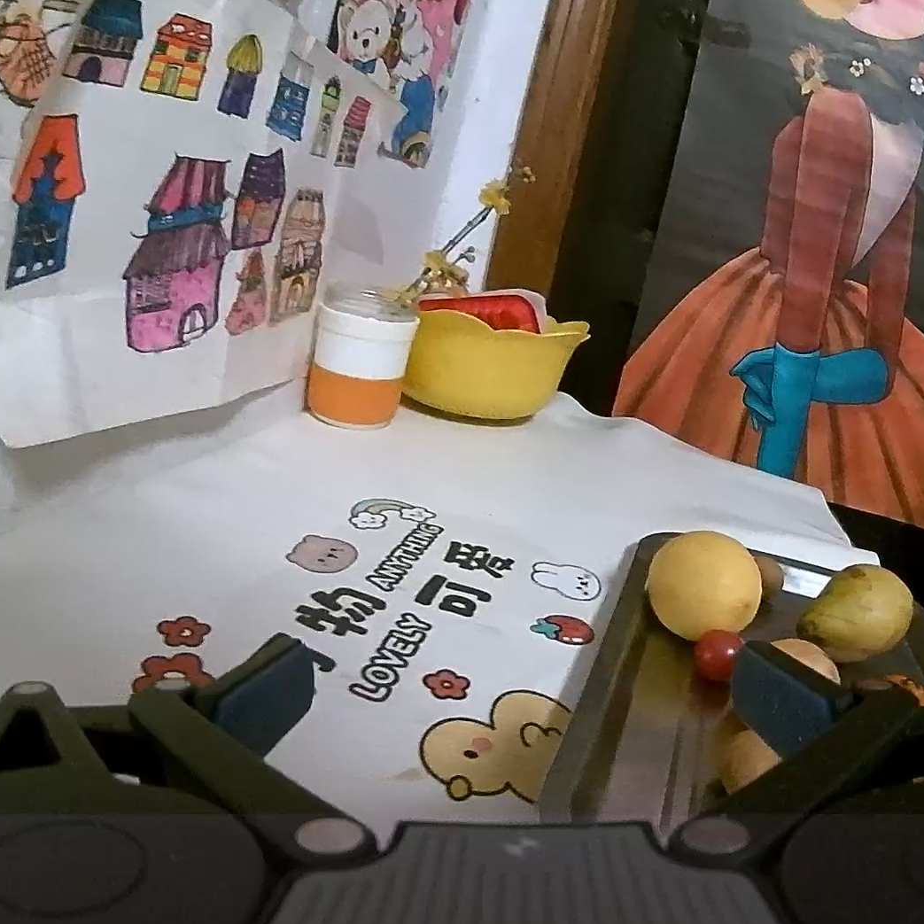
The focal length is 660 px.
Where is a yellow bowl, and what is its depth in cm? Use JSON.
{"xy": [485, 367], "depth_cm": 56.7}
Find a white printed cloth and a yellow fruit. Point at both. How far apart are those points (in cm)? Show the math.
White printed cloth: pixel (427, 580), depth ≈ 32.5 cm
Yellow fruit: pixel (703, 585), depth ≈ 30.4 cm
Gap across the image ≈ 13.4 cm
Depth gap = 32.5 - 30.4 = 2.1 cm
Total distance = sqrt(gap across the image^2 + depth gap^2) = sqrt(13.4^2 + 2.1^2) = 13.6 cm
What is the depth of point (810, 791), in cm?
6.4
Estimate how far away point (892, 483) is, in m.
0.952
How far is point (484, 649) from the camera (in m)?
0.281
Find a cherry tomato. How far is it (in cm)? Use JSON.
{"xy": [718, 655], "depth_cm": 28.7}
